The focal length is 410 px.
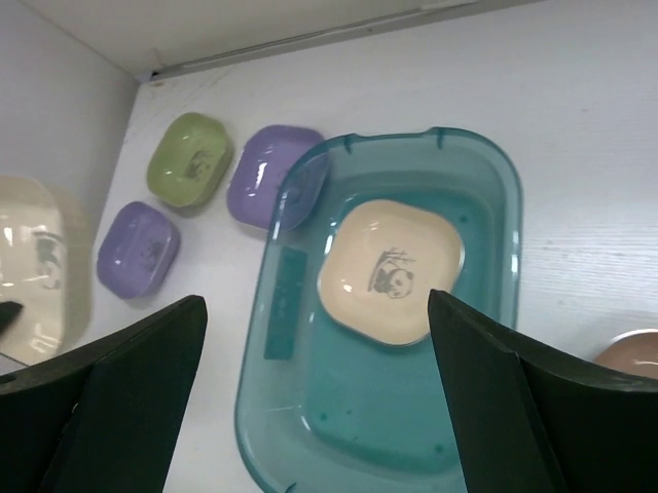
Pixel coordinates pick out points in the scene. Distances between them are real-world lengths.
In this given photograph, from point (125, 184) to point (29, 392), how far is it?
0.734 meters

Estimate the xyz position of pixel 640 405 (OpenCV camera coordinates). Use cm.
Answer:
(3.6, 1.8, 4.7)

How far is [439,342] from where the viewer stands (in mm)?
137

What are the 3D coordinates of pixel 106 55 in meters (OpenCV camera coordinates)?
(-0.425, -0.367, 0.760)

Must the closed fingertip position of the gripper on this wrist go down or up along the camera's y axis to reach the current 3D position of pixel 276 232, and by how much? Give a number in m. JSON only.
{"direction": "up", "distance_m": 0.037}

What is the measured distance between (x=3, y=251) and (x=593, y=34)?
606 mm

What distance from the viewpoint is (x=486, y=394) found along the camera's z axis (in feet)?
0.309

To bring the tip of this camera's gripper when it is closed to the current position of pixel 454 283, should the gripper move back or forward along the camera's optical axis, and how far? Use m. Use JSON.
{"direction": "forward", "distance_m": 0.251}

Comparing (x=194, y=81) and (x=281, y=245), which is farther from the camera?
(x=194, y=81)

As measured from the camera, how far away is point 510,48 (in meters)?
0.464

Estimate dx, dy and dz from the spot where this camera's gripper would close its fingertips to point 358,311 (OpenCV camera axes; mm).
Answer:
(34, 47, 285)

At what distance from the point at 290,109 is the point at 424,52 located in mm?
198

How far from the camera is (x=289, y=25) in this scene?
613mm

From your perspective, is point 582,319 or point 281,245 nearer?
point 582,319

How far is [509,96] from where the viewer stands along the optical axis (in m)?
0.450

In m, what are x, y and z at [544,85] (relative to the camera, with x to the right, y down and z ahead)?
(0.231, -0.178, 0.436)

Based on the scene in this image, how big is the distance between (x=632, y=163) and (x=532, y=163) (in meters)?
0.087

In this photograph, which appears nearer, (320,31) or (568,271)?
(568,271)

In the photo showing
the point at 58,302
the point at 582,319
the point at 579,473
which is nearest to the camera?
the point at 579,473

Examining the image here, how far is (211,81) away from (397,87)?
13.43 inches

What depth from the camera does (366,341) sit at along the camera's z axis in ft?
1.471

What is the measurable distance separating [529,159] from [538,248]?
0.315ft

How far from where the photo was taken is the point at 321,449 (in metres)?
0.440

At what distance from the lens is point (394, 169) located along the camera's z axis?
17.81 inches

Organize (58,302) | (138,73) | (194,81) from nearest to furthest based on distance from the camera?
(58,302) < (194,81) < (138,73)

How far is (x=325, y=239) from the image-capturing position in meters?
0.504

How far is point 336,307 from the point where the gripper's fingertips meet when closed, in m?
0.289
